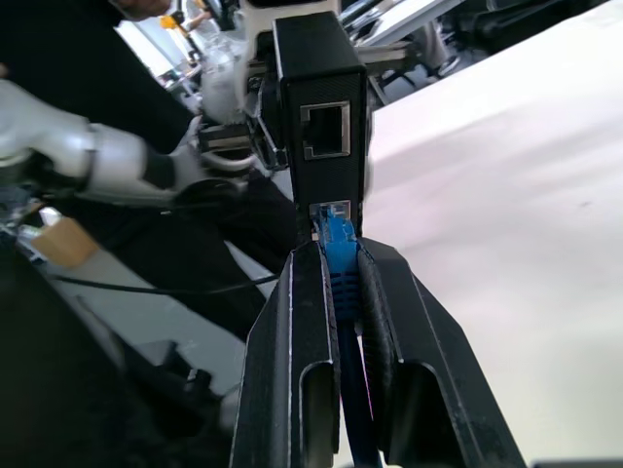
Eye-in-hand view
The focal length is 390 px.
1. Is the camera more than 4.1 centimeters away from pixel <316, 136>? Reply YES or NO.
YES.
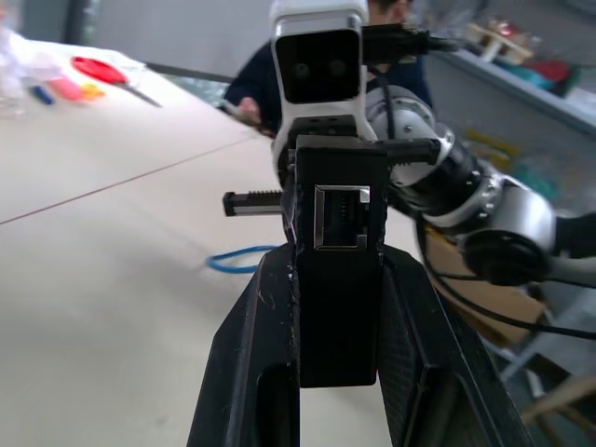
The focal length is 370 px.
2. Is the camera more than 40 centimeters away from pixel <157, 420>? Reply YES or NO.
NO.
